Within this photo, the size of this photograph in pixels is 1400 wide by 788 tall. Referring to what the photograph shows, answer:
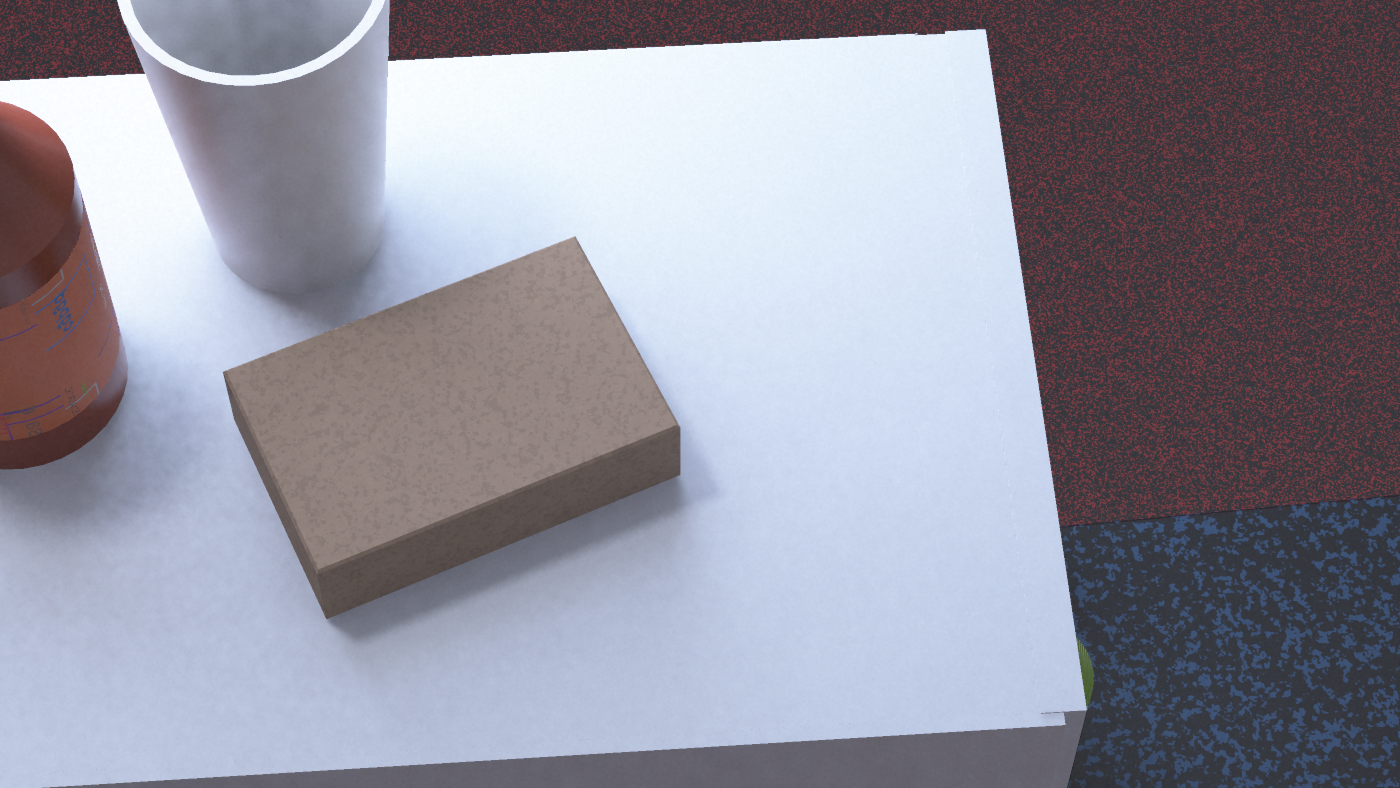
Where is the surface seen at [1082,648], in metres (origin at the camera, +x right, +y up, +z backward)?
(0.169, -0.113, -1.373)

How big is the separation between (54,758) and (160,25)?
18.8cm

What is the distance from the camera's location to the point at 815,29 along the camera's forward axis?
2.645 meters

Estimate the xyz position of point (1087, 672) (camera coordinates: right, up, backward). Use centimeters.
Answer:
(17.1, -12.3, -136.7)

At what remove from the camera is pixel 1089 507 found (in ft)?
7.881

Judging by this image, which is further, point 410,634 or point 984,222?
point 984,222

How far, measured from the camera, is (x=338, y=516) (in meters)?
0.781

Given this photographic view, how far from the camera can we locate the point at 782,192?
865 mm

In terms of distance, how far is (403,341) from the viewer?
808 mm

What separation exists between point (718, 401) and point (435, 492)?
0.288 feet

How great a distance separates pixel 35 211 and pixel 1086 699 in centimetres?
72.3

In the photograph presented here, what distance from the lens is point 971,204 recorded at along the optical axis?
0.863 meters

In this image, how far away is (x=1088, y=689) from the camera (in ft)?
4.483

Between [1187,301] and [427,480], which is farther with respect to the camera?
[1187,301]

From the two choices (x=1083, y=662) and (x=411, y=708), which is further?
(x=1083, y=662)

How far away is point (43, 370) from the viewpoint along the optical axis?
0.785m

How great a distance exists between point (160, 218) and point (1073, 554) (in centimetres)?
76.9
